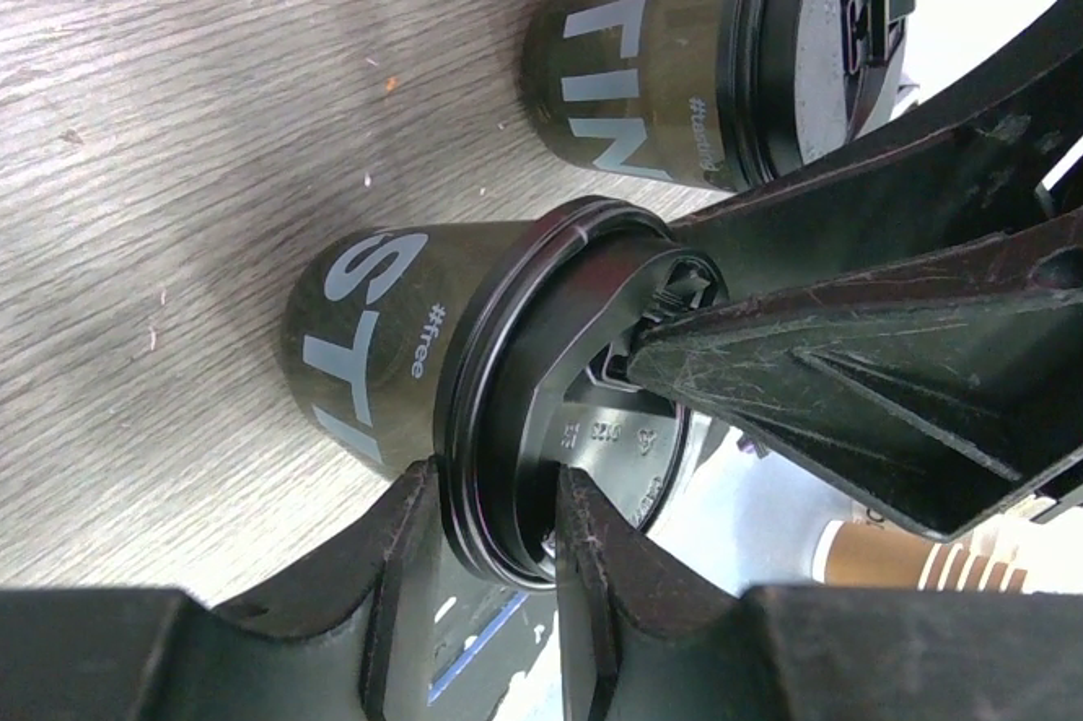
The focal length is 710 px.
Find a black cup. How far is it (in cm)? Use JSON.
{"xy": [699, 93], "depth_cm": 19.1}
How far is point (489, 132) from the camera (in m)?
0.244
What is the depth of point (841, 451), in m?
0.159
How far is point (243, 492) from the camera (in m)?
0.205
